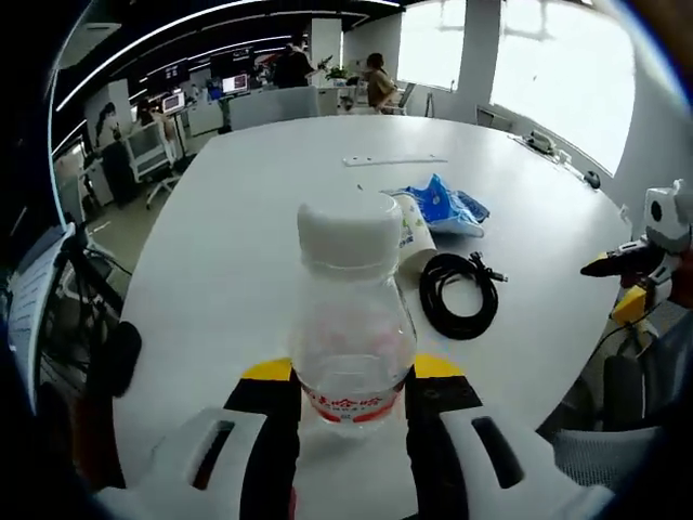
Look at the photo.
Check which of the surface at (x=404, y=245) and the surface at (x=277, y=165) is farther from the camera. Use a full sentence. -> Out of the surface at (x=404, y=245) and the surface at (x=277, y=165), the one further from the camera is the surface at (x=277, y=165).
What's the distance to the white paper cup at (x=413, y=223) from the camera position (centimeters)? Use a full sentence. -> The camera is separated from the white paper cup at (x=413, y=223) by 24.7 centimeters.
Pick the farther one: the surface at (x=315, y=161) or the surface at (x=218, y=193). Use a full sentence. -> In this photo, of the surface at (x=315, y=161) and the surface at (x=218, y=193), the more distant one is the surface at (x=315, y=161).
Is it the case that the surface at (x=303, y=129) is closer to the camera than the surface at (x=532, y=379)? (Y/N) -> N
